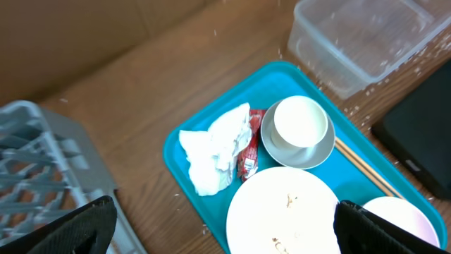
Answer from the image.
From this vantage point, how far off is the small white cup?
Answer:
Its depth is about 332 millimetres.
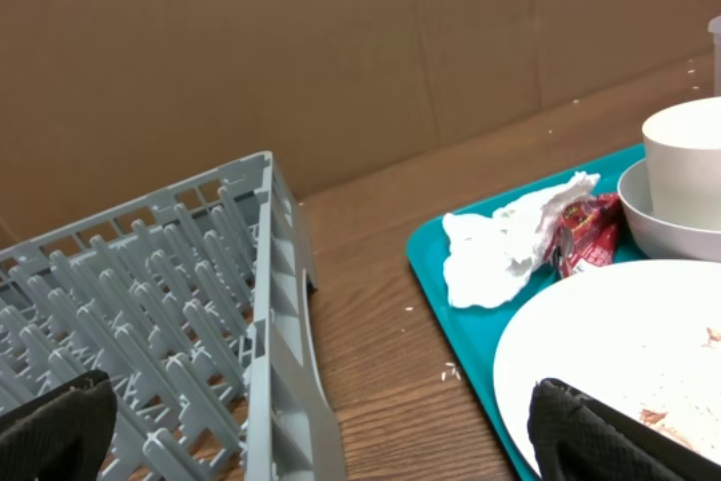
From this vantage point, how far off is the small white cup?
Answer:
Its depth is about 271 millimetres.
